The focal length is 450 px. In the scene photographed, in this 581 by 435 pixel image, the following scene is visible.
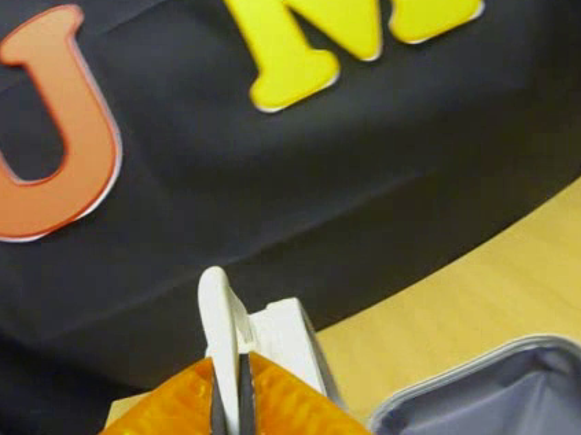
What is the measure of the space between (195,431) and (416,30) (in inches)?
22.41

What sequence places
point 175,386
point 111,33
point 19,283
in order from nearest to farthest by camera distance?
point 175,386 → point 111,33 → point 19,283

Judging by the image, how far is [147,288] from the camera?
0.58 meters

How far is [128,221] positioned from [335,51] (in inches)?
14.38

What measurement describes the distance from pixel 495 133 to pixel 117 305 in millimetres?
612

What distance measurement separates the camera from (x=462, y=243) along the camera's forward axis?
2.107 feet

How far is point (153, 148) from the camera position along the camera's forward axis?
0.51 metres

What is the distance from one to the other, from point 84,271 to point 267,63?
0.40m

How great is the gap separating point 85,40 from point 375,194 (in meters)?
0.44

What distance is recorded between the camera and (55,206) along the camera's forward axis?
0.52 metres

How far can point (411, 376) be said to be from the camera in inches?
19.34

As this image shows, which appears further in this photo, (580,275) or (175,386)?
(580,275)

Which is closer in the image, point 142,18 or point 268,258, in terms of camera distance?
point 142,18

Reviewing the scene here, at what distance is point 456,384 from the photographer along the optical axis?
1.289ft

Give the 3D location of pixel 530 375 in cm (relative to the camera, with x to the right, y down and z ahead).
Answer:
(26.1, 19.7, 38.9)

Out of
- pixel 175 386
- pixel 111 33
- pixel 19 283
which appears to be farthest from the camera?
pixel 19 283

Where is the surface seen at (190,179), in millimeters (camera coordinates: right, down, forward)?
(-126, -54, 535)

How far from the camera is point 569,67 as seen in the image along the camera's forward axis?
564mm

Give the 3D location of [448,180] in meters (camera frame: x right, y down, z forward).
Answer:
(0.226, -0.055, 0.592)

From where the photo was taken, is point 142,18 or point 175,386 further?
point 142,18

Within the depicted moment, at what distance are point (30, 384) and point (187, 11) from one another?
706 millimetres

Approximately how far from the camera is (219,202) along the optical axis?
55.1 centimetres

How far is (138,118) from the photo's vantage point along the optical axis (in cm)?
49.8
